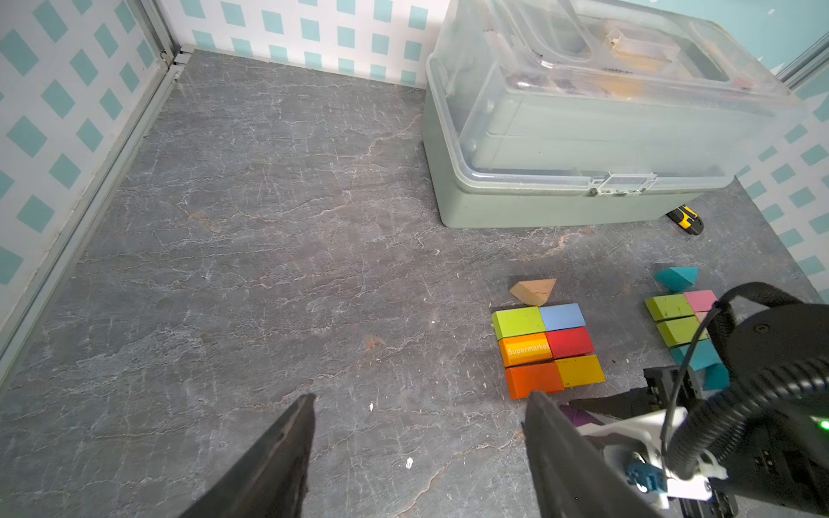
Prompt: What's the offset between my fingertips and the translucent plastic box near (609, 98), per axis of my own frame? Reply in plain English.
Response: It needs 0.181 metres right, 0.085 metres up and 0.243 metres forward.

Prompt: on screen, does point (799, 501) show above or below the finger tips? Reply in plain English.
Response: Point (799, 501) appears below the finger tips in the image.

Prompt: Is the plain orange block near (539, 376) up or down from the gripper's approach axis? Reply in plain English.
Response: In the gripper's own frame, the vertical direction toward the plain orange block near (539, 376) is down.

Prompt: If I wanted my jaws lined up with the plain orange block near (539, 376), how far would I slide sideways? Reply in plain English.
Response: For the plain orange block near (539, 376): 0.139 metres right.

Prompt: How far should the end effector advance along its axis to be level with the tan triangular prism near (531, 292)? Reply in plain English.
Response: I'd say 0.239 metres.

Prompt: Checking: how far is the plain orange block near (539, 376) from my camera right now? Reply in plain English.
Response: That's 0.330 metres.

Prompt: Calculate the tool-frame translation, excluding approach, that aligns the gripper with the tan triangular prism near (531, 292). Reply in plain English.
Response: Aligning the claw with the tan triangular prism near (531, 292) in the gripper's frame takes 0.142 metres right and 0.119 metres down.

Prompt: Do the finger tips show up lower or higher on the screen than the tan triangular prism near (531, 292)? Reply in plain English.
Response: In the picture, the finger tips appear lower than the tan triangular prism near (531, 292).

